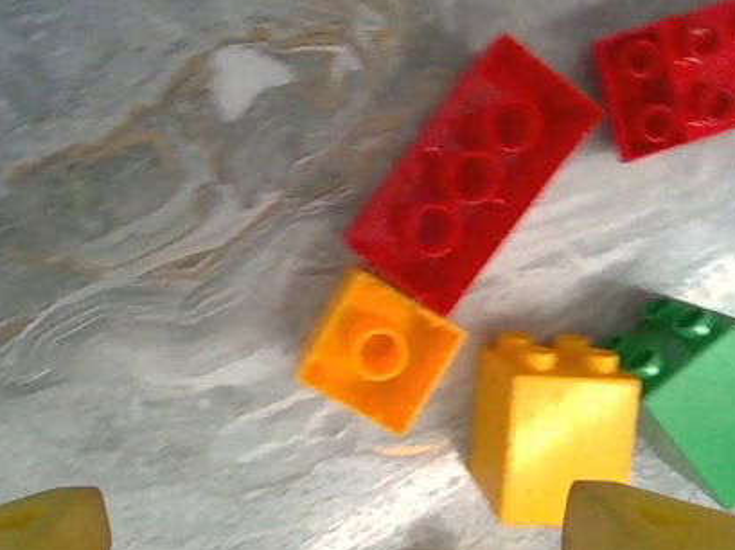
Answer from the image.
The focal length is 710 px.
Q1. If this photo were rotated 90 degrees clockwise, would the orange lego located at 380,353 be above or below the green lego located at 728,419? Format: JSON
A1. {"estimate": "above"}

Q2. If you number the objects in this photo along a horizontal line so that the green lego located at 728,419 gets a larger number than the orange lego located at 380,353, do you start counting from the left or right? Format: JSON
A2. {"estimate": "left"}

